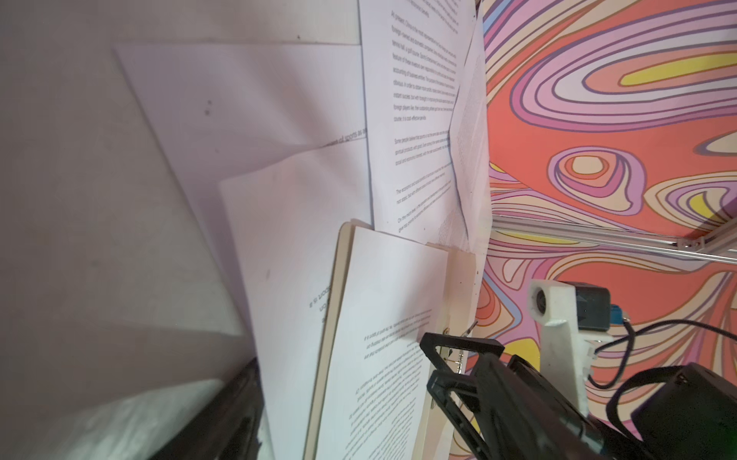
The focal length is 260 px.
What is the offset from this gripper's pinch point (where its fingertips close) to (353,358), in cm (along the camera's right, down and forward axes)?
(-0.8, 2.3, 6.1)

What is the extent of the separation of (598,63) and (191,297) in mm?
514

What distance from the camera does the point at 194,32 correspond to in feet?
0.214

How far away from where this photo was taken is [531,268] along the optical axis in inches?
28.94

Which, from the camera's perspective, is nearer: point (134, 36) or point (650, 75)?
point (134, 36)

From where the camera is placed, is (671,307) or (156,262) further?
(671,307)

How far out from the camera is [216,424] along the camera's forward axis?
0.223 feet

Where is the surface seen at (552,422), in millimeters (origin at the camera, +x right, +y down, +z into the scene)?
(45, 45, 63)

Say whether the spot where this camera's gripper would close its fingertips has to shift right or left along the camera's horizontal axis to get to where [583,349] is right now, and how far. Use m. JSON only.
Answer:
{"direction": "right", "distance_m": 0.162}

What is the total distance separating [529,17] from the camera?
32.9 centimetres

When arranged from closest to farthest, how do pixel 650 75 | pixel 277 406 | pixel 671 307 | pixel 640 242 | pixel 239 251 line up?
pixel 239 251, pixel 277 406, pixel 650 75, pixel 671 307, pixel 640 242

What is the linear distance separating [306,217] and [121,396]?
7.0cm

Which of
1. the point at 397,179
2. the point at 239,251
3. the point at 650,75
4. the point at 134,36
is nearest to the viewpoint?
the point at 134,36

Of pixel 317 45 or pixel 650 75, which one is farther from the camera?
pixel 650 75

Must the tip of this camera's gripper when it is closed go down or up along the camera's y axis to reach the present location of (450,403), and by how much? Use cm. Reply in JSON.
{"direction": "down", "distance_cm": 7.7}

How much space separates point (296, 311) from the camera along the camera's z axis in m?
0.109

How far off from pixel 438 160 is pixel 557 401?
7.77 inches

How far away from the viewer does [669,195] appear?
0.521 m

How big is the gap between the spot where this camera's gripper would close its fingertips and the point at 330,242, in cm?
5.6

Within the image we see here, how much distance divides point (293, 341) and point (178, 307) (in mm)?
51

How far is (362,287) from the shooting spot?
0.152m

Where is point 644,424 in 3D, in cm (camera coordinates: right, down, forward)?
(21.2, 14.2, 19.7)

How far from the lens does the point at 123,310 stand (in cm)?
6.0

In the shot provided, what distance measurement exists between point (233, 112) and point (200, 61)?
0.52 inches

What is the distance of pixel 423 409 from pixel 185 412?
31.3 centimetres

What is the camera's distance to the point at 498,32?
0.355 m

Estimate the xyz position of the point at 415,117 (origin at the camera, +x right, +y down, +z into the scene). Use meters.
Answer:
(0.034, -0.075, 0.189)
